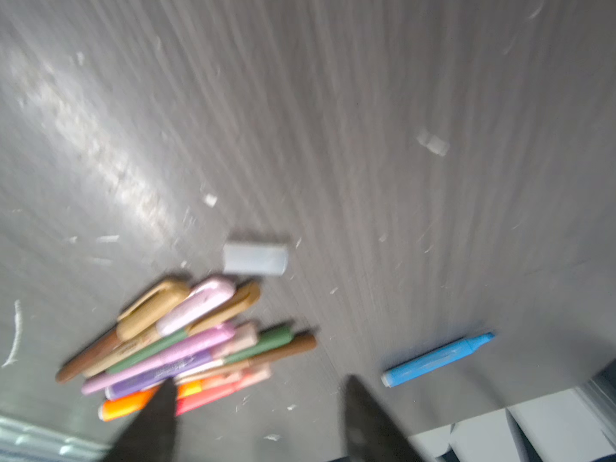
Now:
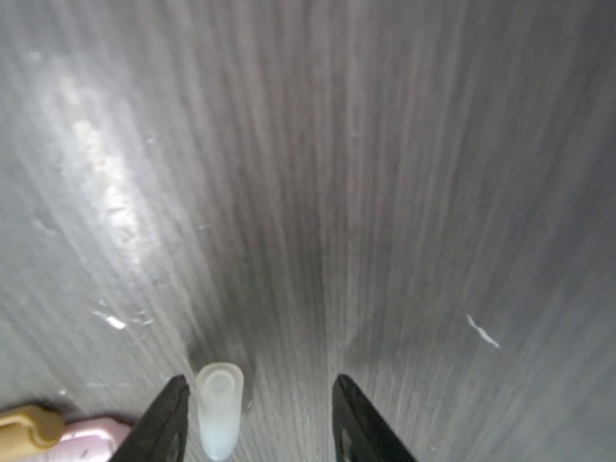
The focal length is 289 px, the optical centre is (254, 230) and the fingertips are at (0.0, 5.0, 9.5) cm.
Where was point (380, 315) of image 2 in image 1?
[364, 151]
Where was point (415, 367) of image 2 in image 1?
[396, 186]
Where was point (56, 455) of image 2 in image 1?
[188, 306]
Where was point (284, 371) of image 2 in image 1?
[314, 211]
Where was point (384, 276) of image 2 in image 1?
[361, 122]
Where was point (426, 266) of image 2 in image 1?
[383, 108]
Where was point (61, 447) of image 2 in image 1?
[189, 300]
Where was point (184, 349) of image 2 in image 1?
[253, 208]
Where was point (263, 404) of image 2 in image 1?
[306, 242]
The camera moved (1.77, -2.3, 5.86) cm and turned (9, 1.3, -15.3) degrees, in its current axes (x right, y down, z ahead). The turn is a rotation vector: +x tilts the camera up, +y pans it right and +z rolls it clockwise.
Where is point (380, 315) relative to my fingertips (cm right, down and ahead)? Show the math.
In image 1: (364, 151)
Lens distortion: small, but non-square pixels can throw off triangulation
Depth ≈ 8.7 cm
Right of the camera ≈ 3.8 cm
Down from the camera ≈ 2.4 cm
Offset = (right, down, depth) - fingertips = (3.8, 2.4, 8.7) - (0.0, 5.0, 9.5) = (3.8, -2.6, -0.8) cm
Would the fingertips close on that exact spot? no
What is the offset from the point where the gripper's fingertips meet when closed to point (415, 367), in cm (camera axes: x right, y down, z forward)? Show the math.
In image 1: (396, 186)
Lens distortion: small, but non-square pixels can throw off triangulation
Depth ≈ 10.2 cm
Right of the camera ≈ 5.7 cm
Down from the camera ≈ 4.6 cm
Offset = (right, down, depth) - fingertips = (5.7, 4.6, 10.2) - (0.0, 5.0, 9.5) = (5.7, -0.4, 0.7) cm
Would the fingertips close on that exact spot? no
